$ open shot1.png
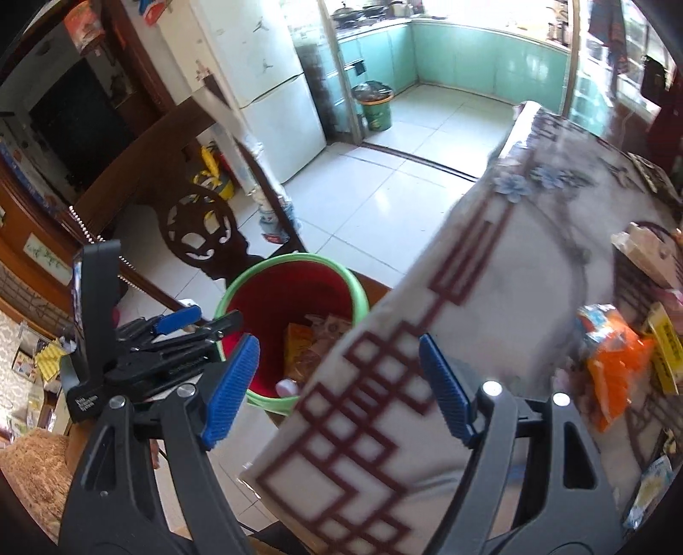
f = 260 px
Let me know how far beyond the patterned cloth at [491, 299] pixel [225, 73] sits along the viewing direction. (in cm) 71.8 cm
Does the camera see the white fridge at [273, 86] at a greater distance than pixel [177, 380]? Yes
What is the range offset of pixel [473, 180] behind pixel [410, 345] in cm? 105.7 cm
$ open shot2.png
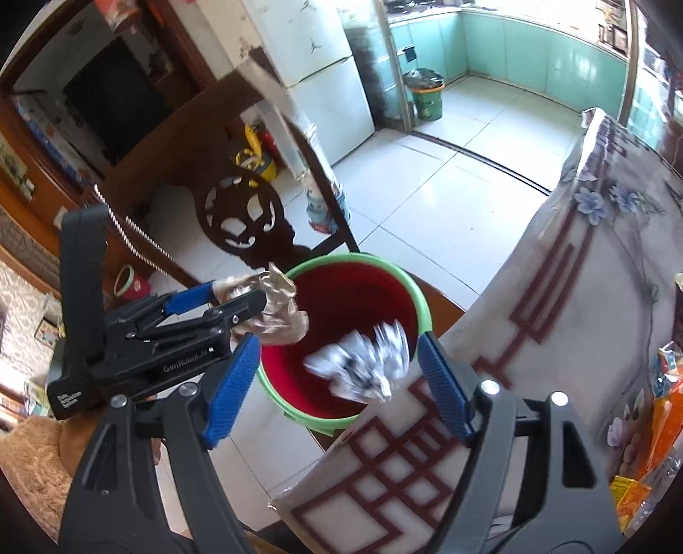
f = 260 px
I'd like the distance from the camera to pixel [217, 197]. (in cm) 43.8 cm
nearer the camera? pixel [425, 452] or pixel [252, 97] Pixel [425, 452]
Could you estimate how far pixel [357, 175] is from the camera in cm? 147.1 cm
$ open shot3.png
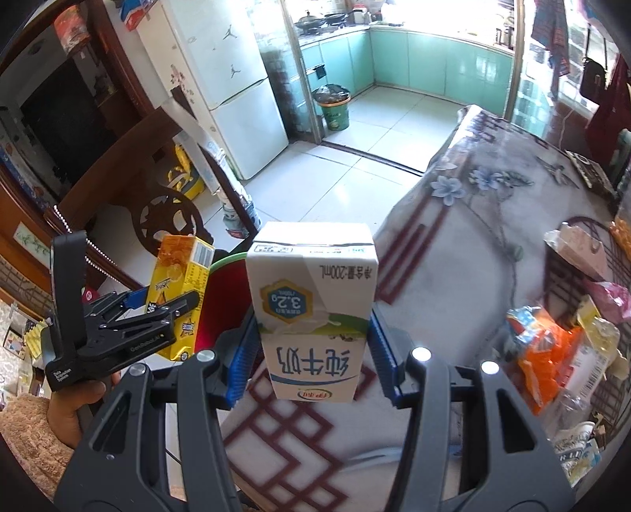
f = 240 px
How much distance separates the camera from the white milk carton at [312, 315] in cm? 9.7 cm
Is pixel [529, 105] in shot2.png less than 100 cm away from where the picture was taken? No
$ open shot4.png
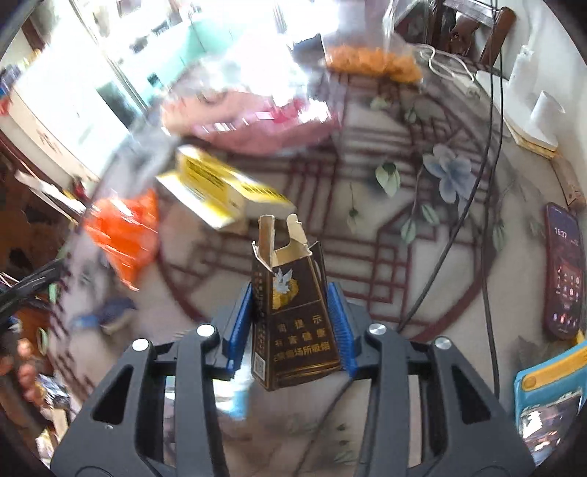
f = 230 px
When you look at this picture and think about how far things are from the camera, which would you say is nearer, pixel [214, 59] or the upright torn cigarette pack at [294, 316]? The upright torn cigarette pack at [294, 316]
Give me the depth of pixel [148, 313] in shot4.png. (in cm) 19.1 cm
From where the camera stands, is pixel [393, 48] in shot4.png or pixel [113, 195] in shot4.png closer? Pixel [393, 48] in shot4.png
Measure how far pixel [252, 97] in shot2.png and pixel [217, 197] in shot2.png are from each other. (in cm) 19.5 cm
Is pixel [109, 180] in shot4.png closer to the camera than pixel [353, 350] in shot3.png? No
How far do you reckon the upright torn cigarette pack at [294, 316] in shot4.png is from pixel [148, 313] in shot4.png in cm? 18.1 cm
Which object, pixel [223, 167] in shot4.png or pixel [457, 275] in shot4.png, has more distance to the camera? Pixel [223, 167] in shot4.png
